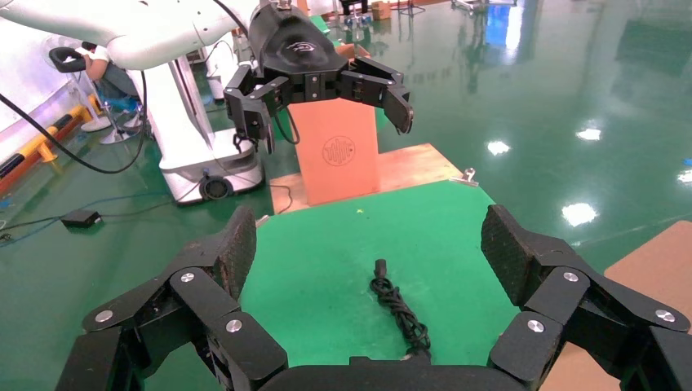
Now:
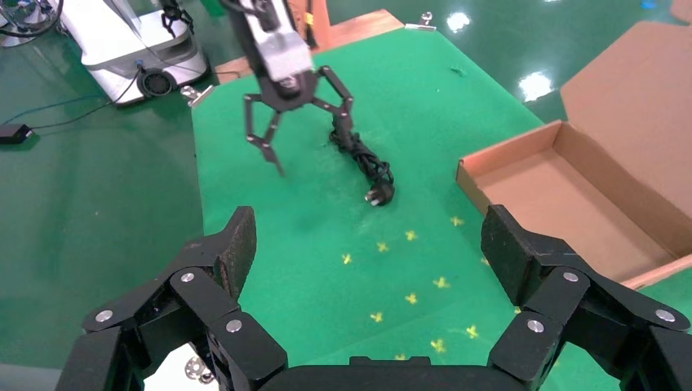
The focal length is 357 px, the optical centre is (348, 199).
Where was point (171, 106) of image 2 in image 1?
[224, 210]
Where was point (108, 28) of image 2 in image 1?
[188, 140]
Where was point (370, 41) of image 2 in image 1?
[415, 189]
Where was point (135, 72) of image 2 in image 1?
[201, 177]
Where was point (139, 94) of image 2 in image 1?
[199, 196]
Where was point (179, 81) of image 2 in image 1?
[235, 188]
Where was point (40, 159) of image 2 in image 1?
[99, 244]
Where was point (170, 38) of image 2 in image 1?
[236, 153]
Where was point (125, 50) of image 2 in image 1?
[196, 160]
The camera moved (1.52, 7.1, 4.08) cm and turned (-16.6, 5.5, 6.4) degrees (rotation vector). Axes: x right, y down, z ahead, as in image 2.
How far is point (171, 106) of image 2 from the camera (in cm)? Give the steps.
In image 1: (224, 210)
Lens distortion: small
With the camera's turn undone = (224, 210) rotated by (16.6, -5.5, -6.4) degrees = (176, 120)
Parallax in y = 120 − 106 = 14 px
Pixels from centre = 120 − 199 = -79 px
Depth = (focal length × move down − pixels from centre × move ahead) / parallax = (357 × 7.1 − (-79) × 4.08) / 14 = (2534.7 − (-322.32)) / 14 = 2857.02 / 14 = 204.1 cm
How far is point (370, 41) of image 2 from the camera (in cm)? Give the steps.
In image 1: (415, 189)
Lens distortion: small
With the camera's turn undone = (415, 189) rotated by (16.6, -5.5, -6.4) degrees = (375, 77)
Parallax in y = 77 − 41 = 36 px
Pixels from centre = 77 − 199 = -122 px
Depth = (focal length × move down − pixels from centre × move ahead) / parallax = (357 × 7.1 − (-122) × 4.08) / 36 = (2534.7 − (-497.76)) / 36 = 3032.46 / 36 = 84.2 cm
